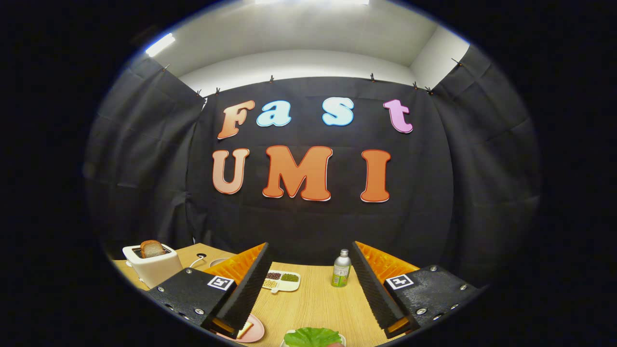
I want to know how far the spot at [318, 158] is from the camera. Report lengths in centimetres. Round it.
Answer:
85 centimetres
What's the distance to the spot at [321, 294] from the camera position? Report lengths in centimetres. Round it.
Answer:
41 centimetres
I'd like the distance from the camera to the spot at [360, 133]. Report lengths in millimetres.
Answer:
863 millimetres
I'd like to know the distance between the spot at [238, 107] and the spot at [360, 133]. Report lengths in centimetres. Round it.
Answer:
93 centimetres
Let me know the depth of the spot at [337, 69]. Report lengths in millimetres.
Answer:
1162 millimetres
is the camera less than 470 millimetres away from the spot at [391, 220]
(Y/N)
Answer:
N
